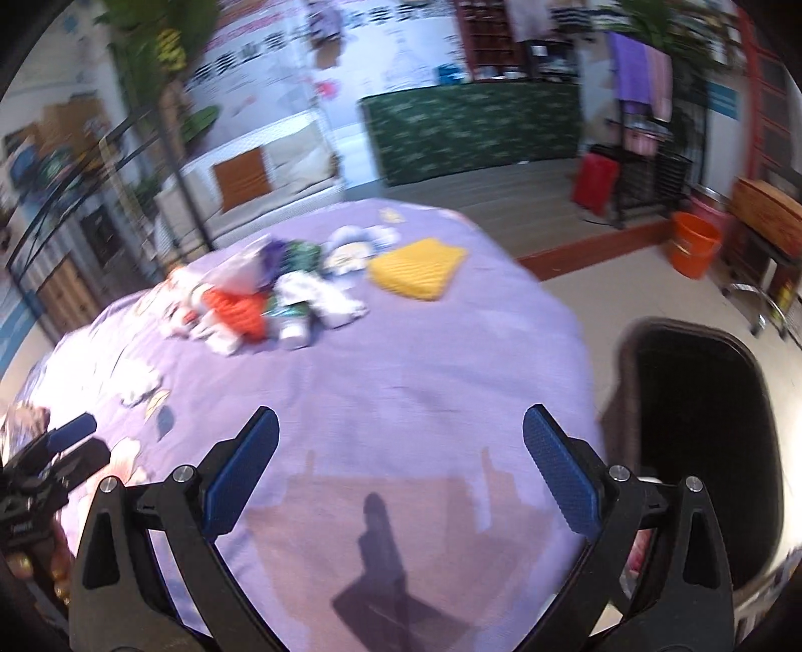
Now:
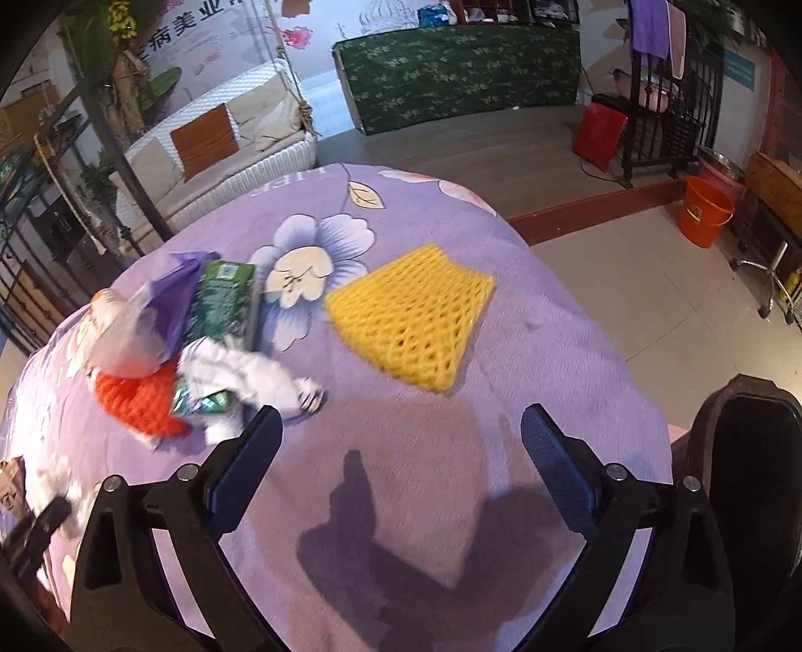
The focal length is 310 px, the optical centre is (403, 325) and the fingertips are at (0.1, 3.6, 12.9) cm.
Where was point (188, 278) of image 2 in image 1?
[278, 248]
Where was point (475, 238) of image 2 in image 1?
[459, 235]
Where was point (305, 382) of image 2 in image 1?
[355, 302]
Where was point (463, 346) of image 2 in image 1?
[448, 276]
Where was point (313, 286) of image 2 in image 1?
[359, 262]
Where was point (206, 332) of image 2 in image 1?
[296, 270]
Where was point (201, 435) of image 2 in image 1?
[275, 338]
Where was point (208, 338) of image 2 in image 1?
[299, 272]
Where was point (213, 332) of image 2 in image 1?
[301, 270]
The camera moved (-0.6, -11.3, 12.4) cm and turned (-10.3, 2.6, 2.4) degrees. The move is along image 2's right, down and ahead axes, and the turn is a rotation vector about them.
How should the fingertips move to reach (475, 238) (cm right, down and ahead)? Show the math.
In image 1: (459, 235)
Lens distortion: small
With the camera's turn undone = (459, 235) rotated by (10.3, -2.6, -2.4) degrees = (443, 169)
Parallax in y = 169 - 238 = -69 px
Pixels from centre = 169 - 325 = -156 px
Depth = (focal length * move down - pixels from centre * move ahead) / parallax = (310 * (-11.3) - (-156) * 12.4) / (-69) = (-3503 - (-1934.4)) / (-69) = -1568.6 / (-69) = 22.7 cm
Right of the camera ≈ 5.6 cm
Down from the camera ≈ -6.7 cm
From the fingertips = (right, down, depth) - fingertips = (5.6, -6.7, 22.7) - (0.1, 3.6, 12.9) = (5.5, -10.3, 9.8) cm
Is that point where the fingertips would close? no
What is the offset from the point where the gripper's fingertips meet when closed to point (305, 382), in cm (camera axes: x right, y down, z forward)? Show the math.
In image 1: (355, 302)
Lens distortion: small
With the camera's turn undone = (355, 302) rotated by (10.3, -2.6, -2.4) degrees = (337, 247)
Parallax in y = 247 - 382 = -135 px
Pixels from centre = 247 - 325 = -78 px
Depth = (focal length * move down - pixels from centre * move ahead) / parallax = (310 * (-11.3) - (-78) * 12.4) / (-135) = (-3503 - (-967.2)) / (-135) = -2535.8 / (-135) = 18.8 cm
Right of the camera ≈ -6.2 cm
Down from the camera ≈ 3.7 cm
From the fingertips = (right, down, depth) - fingertips = (-6.2, 3.7, 18.8) - (0.1, 3.6, 12.9) = (-6.3, 0.1, 5.9) cm
Is that point where the fingertips would close? no
